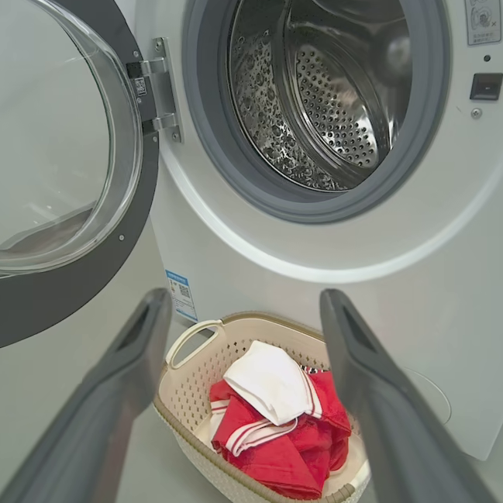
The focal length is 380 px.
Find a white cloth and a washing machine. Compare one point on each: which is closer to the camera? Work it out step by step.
White cloth: at (267, 379), depth ≈ 52.1 cm
Washing machine: at (353, 132), depth ≈ 78.0 cm
Compare the depths: 52.1 < 78.0
Closer: white cloth
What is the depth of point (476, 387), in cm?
45.8
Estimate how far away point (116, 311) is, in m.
0.925
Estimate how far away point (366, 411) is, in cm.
8.1
